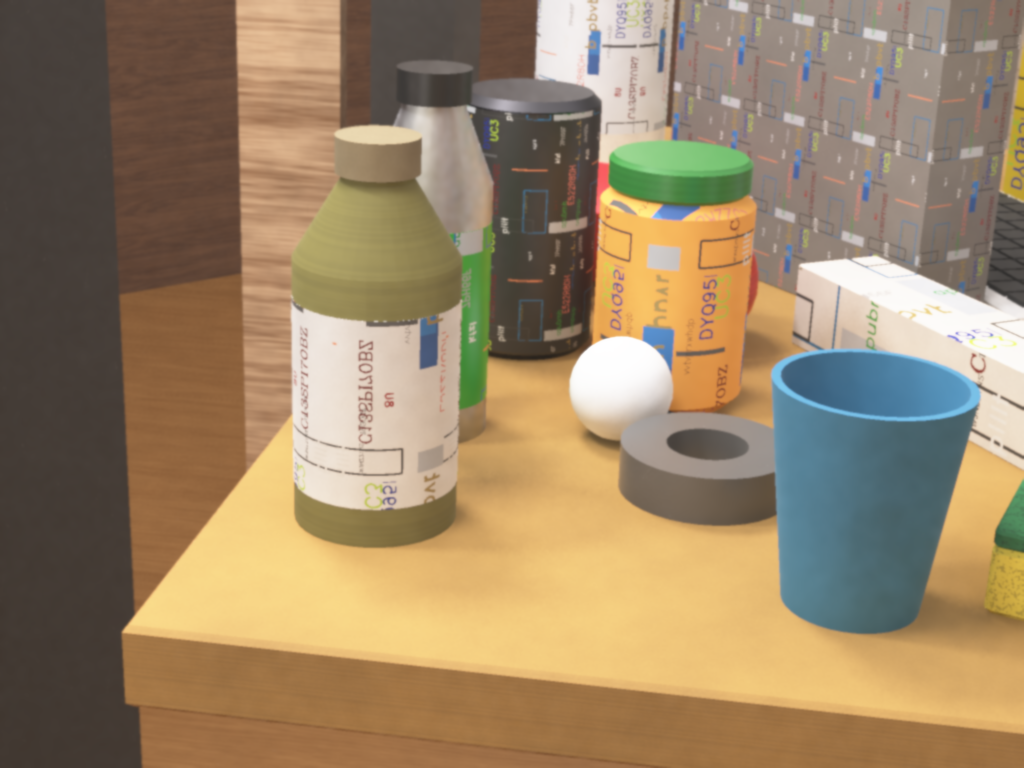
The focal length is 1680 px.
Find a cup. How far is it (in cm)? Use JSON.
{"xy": [864, 481], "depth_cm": 52.4}
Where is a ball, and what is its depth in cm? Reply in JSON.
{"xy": [619, 386], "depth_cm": 67.4}
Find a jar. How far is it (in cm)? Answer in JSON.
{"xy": [679, 262], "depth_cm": 69.5}
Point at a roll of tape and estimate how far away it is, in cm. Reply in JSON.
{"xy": [699, 482], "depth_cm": 61.9}
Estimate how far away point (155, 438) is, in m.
3.06
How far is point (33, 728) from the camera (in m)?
1.34
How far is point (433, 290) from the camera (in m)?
0.57
